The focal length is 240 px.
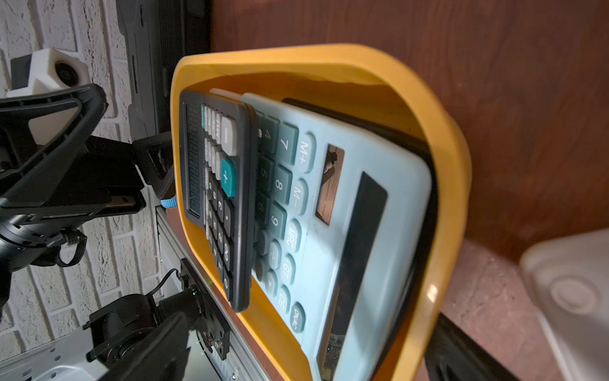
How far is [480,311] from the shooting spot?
0.393 ft

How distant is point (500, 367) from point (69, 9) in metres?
0.688

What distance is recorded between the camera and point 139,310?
39.0 centimetres

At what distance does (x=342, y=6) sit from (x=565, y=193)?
0.481ft

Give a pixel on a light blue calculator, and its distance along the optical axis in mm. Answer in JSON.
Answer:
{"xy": [376, 262], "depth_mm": 75}

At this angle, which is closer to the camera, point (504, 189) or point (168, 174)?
point (504, 189)

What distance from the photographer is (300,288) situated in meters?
0.106

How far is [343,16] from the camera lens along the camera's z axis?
0.152 metres

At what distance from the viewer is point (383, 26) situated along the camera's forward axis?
0.441ft

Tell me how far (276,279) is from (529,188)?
4.66 inches

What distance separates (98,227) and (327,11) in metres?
0.660

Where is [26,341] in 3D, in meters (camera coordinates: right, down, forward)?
(-0.623, 0.317, 0.542)

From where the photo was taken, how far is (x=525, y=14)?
9.4 cm

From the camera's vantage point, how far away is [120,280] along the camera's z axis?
63.0cm

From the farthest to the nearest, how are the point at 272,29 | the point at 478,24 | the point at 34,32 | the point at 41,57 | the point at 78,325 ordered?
1. the point at 78,325
2. the point at 34,32
3. the point at 41,57
4. the point at 272,29
5. the point at 478,24

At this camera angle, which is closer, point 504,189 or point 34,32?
point 504,189

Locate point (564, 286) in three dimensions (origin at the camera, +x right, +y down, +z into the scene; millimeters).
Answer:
(95, 33, 87)

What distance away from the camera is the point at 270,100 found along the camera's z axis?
112 mm
